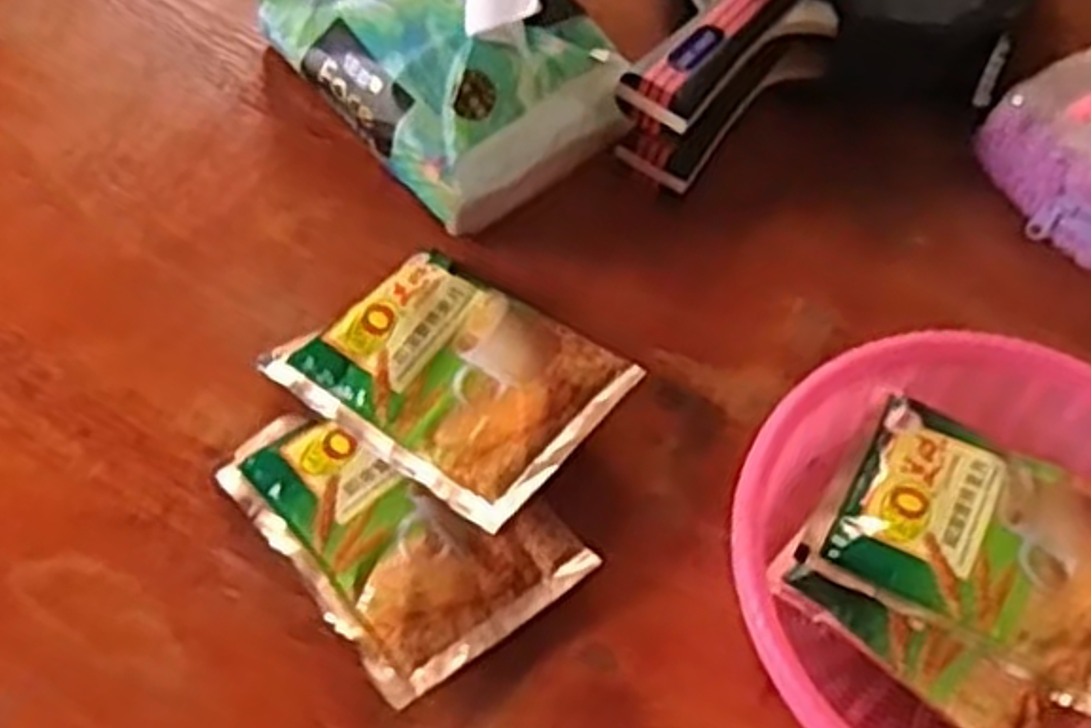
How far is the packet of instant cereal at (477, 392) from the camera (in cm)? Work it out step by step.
Opposite edges: (261, 358), (645, 373)
True size ≈ 14.1 cm
Apparent size = sqrt((645 - 261)^2 + (373 - 358)^2) = 384 px
Focal length ≈ 1270 px
Distance from the camera = focal length * true size / apparent size = 1270 * 14.1 / 384 = 46.6 cm
